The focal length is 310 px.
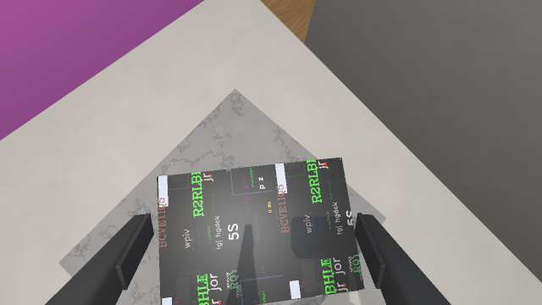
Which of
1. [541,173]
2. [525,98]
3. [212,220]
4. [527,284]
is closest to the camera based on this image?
[212,220]

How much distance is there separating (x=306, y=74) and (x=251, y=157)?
0.158 metres

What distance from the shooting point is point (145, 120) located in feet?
1.476

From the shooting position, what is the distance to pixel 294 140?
45.3 cm

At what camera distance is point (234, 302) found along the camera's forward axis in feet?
1.218

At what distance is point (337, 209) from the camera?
404mm

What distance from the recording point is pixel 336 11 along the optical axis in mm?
787

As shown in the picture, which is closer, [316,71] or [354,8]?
[316,71]

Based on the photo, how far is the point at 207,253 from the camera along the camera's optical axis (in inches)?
15.08

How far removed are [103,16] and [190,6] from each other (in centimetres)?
21.9

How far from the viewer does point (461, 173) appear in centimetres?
83.0

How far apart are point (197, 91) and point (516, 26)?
0.510 meters

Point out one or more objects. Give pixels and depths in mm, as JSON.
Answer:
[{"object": "book", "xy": [257, 235], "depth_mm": 391}]

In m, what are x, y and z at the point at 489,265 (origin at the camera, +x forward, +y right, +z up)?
(0.424, 0.302, -0.157)

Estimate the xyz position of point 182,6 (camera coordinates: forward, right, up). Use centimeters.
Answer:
(73.2, -21.2, 34.9)

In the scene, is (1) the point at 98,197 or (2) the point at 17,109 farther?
(2) the point at 17,109

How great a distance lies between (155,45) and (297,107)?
9.58 inches

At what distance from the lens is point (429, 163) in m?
0.912
